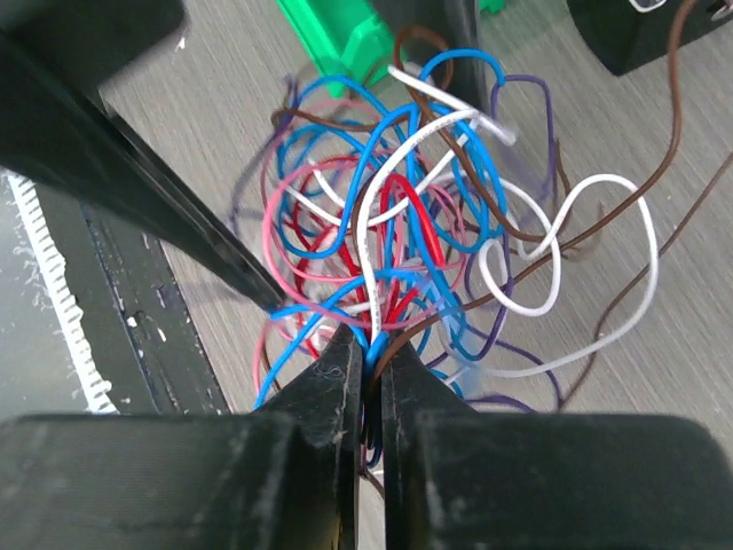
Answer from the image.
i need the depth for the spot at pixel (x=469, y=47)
Somewhere near 14.4cm.
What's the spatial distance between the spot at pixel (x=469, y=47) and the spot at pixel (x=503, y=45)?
Looks like 27.9cm.
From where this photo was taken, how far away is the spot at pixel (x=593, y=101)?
36.3cm or so.
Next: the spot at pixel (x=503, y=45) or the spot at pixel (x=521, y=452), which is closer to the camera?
Should be the spot at pixel (x=521, y=452).
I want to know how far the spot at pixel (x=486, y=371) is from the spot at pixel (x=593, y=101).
Roughly 21.7cm in a straight line.
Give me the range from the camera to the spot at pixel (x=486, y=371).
The spot at pixel (x=486, y=371) sits about 36.5cm away.
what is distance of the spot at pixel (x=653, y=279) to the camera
It's roughly 33.6cm from the lens.
